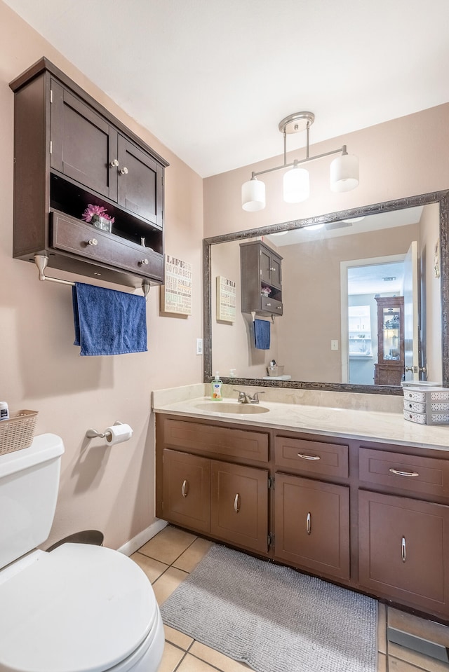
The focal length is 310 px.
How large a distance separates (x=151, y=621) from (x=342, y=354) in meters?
1.53

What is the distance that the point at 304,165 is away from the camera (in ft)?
6.61

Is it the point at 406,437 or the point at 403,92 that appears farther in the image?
the point at 403,92

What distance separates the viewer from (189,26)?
1.29 m

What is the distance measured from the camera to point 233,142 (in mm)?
1989

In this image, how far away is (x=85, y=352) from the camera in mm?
1366

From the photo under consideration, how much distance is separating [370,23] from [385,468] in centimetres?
182

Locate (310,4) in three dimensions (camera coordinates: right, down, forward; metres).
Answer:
(0.33, -1.27, 1.20)

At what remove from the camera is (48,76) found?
1.13 meters

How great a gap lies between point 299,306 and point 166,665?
70.3 inches

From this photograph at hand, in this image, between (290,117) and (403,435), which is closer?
(403,435)

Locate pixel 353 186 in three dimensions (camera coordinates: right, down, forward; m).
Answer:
(0.69, -0.80, 1.69)

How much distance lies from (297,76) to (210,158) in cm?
79

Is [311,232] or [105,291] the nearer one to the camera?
[105,291]

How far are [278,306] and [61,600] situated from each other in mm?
1747

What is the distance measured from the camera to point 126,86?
1.58 meters

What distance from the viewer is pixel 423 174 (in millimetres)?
1703

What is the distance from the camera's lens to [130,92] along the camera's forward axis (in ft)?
5.30

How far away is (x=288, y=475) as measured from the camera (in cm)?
153

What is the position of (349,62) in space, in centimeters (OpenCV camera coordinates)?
(57, -126, 144)

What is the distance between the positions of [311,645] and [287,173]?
2.21m
